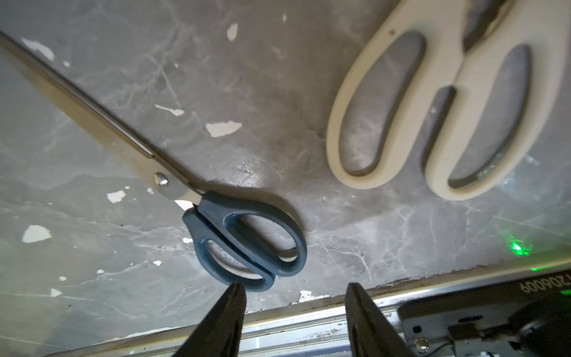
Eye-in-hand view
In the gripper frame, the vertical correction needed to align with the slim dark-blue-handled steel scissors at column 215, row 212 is 22 mm up.
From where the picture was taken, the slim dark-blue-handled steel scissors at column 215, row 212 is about 112 mm away.
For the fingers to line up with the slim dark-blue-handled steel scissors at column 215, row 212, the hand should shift 42 mm to the left.
